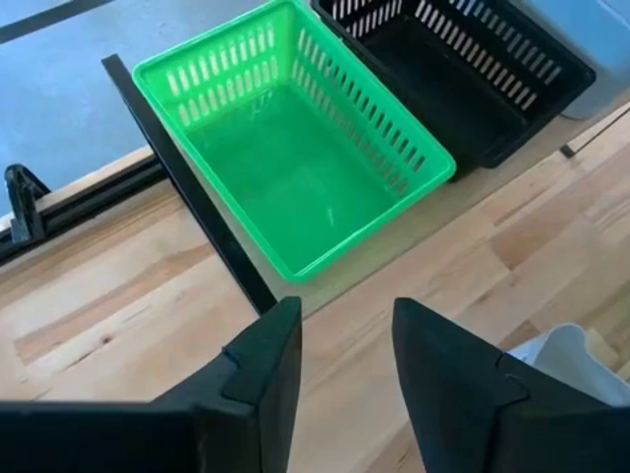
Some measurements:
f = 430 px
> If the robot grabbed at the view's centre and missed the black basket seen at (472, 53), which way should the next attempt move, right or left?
right
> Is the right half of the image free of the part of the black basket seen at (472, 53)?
no
